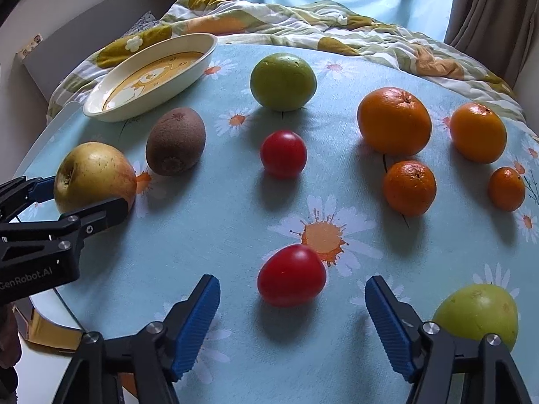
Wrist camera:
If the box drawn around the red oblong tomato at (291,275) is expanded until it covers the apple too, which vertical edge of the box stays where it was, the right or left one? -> Right.
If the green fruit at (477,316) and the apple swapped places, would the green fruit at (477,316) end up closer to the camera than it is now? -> No.
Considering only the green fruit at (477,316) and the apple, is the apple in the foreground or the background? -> The background.
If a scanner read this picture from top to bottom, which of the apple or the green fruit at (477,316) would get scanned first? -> The apple.
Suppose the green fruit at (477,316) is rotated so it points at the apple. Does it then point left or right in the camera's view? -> Left.
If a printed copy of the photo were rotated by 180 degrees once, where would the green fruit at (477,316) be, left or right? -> Left.
